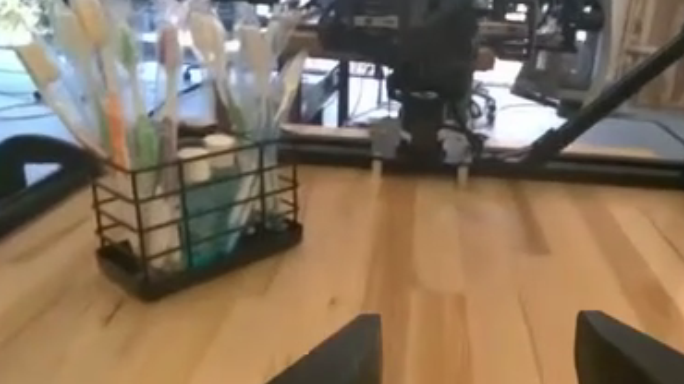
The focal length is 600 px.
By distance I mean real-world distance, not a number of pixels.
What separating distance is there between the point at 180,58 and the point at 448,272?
10.43 inches

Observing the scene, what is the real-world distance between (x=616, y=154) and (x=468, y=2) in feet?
1.12

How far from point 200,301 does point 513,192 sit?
0.39 m

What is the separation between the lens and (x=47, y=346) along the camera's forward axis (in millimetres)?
405

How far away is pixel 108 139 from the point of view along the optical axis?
1.538 ft

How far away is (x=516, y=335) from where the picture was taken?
414 mm

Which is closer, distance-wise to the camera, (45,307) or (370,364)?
(370,364)

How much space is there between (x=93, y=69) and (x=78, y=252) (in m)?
0.16

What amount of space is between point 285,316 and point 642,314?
0.27 meters

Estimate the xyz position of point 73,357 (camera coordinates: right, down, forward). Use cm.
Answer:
(-16.5, 10.4, 39.5)

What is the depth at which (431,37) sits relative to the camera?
60.2cm

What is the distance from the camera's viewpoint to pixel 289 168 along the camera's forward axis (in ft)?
1.80

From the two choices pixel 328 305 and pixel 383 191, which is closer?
pixel 328 305

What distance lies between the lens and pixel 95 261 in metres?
0.51

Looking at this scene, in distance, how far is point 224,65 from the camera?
0.52 metres

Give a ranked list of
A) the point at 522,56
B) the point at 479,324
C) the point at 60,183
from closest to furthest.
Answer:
the point at 479,324, the point at 522,56, the point at 60,183

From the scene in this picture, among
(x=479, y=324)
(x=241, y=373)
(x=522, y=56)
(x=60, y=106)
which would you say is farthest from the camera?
(x=522, y=56)

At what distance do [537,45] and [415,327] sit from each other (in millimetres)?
324

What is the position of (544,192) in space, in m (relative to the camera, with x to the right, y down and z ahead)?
(0.239, 0.001, 0.683)

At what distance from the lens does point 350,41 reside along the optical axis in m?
0.62

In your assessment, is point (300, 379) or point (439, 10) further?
point (439, 10)

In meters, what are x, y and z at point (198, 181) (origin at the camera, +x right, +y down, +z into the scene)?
(-0.107, -0.007, 0.477)

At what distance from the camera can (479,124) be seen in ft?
2.45
